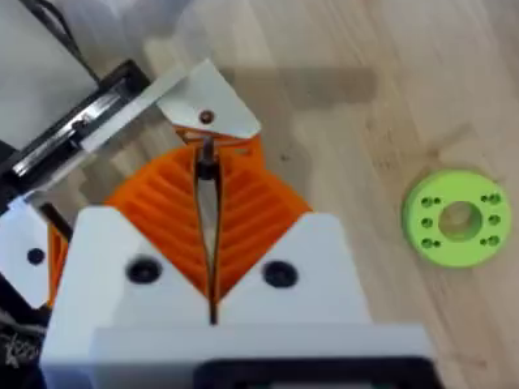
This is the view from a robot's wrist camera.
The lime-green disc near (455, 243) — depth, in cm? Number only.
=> 42
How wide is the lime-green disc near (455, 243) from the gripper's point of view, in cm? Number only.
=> 9
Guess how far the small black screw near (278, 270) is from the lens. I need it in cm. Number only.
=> 14
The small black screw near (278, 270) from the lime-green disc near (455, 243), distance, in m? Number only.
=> 0.35
